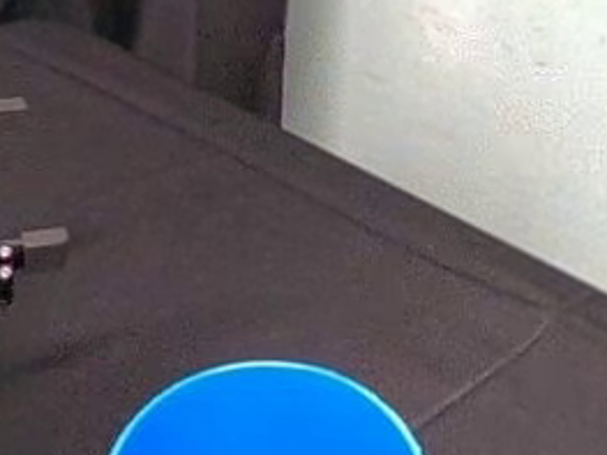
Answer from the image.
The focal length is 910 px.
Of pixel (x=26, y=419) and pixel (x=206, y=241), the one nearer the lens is pixel (x=26, y=419).
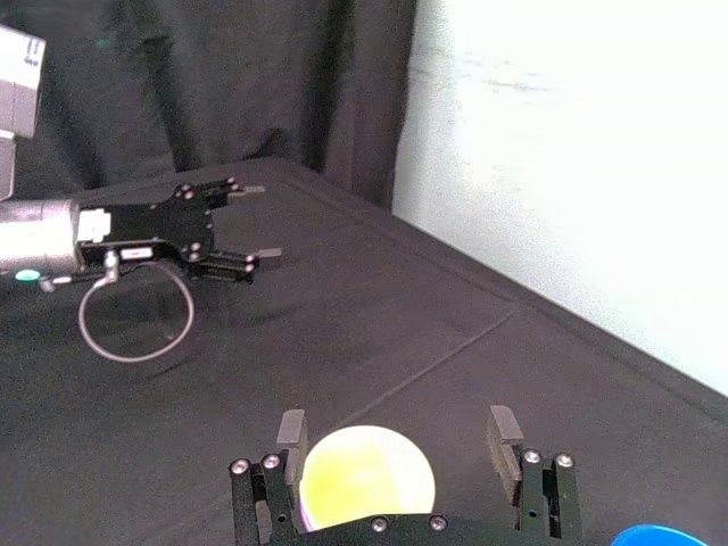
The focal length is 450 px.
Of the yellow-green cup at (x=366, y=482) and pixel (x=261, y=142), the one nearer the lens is the yellow-green cup at (x=366, y=482).
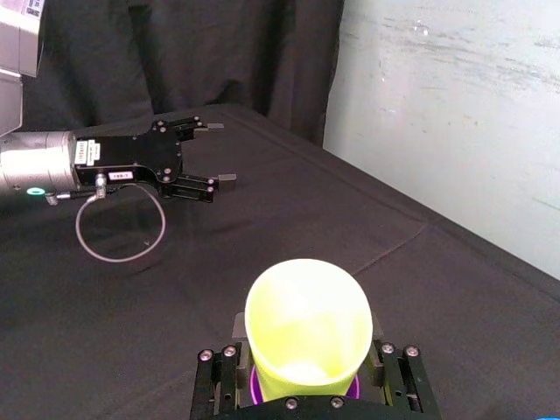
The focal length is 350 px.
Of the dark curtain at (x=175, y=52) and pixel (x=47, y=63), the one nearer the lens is pixel (x=47, y=63).
